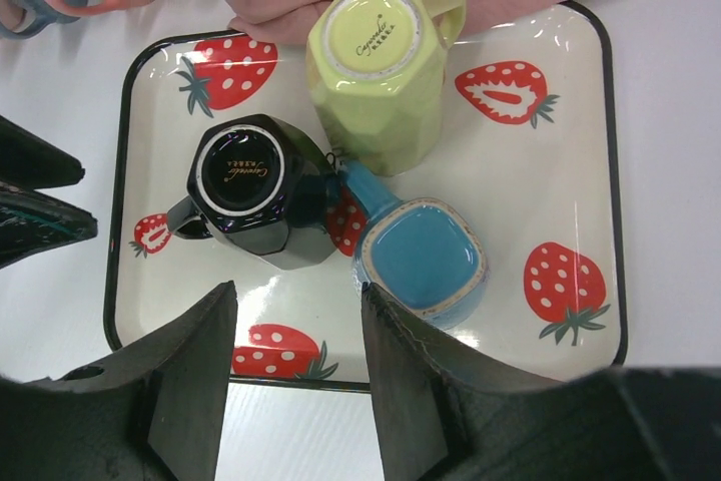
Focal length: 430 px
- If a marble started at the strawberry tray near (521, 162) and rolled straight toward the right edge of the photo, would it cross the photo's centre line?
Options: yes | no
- no
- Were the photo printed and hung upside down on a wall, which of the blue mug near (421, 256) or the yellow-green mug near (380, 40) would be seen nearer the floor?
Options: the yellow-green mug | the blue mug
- the yellow-green mug
